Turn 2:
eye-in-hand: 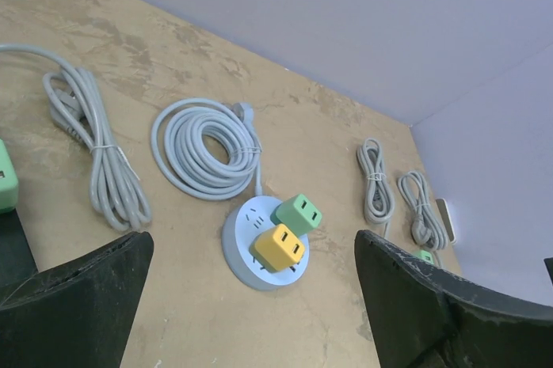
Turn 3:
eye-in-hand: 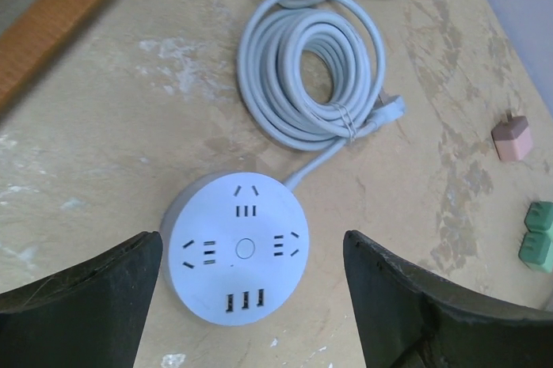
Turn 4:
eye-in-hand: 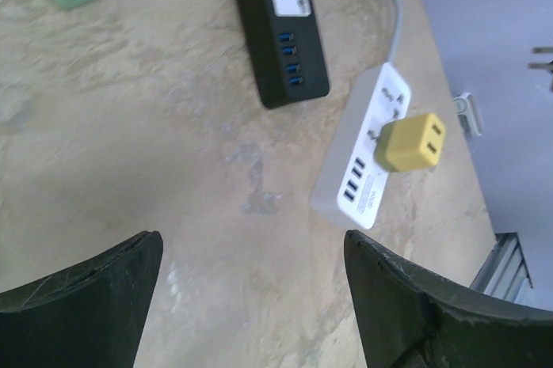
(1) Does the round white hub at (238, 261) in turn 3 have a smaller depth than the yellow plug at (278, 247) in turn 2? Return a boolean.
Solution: True
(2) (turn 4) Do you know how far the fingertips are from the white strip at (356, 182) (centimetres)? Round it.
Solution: 15cm
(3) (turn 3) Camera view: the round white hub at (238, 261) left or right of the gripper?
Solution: Left
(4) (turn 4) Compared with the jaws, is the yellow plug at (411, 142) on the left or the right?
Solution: Right
